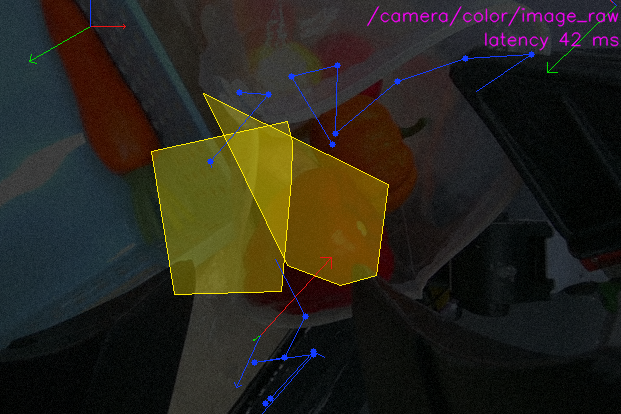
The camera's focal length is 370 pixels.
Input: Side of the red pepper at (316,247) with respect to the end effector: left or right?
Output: Hmm, right.
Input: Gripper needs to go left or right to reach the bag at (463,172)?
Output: My answer: right.
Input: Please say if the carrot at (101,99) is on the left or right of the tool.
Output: Confirmed: left.
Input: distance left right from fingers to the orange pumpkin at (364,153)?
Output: Looks like 5.2 cm right.
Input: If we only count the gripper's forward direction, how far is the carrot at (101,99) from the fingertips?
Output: 13.2 cm from the fingertips.
